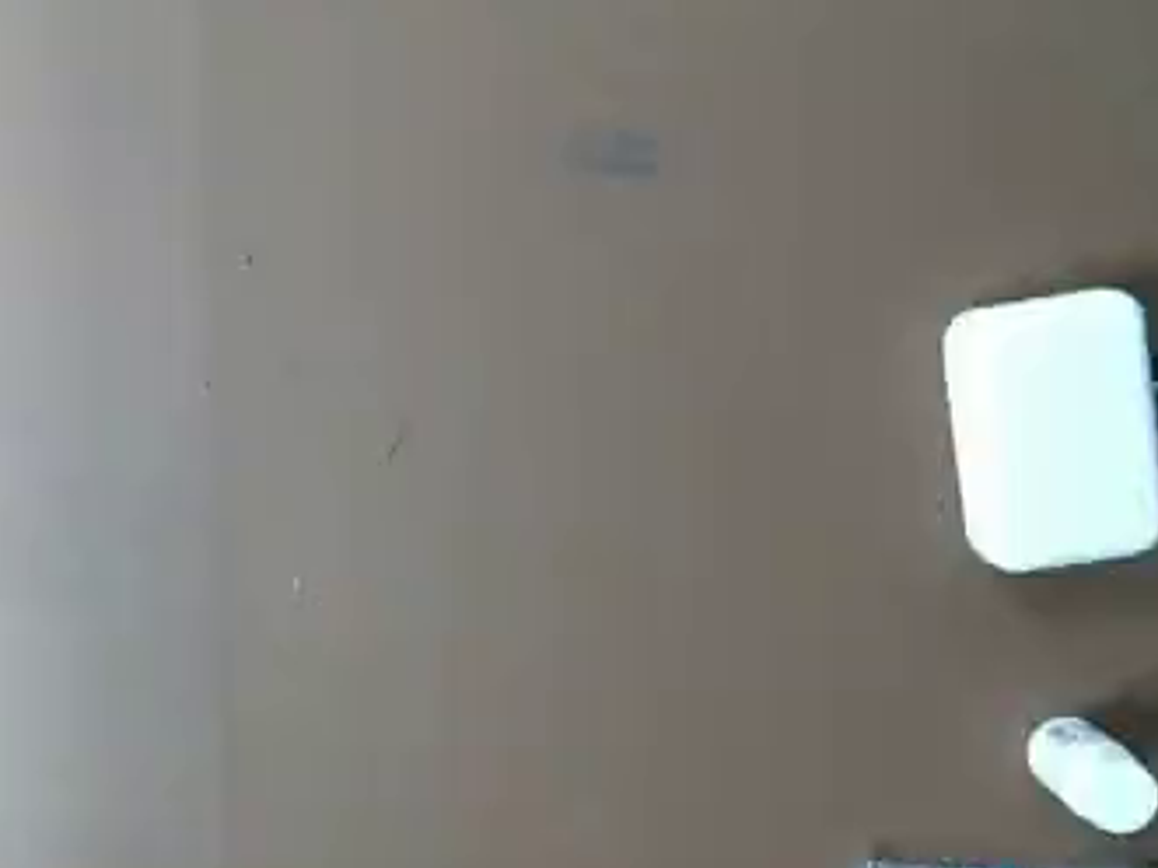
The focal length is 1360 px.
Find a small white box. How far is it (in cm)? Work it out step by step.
Location: (1051, 379)
Edge pixels: (1042, 299), (1077, 566)
Size in the image = sqrt((1077 - 1042)^2 + (566 - 299)^2) = 269 px
Actual size: about 10.7 cm
Distance from the camera = focal length * actual size / size in the image = 1360 * 10.7 / 269 = 54.1 cm
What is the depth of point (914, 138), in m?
0.558
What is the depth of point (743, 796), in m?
0.591
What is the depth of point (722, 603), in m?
0.583
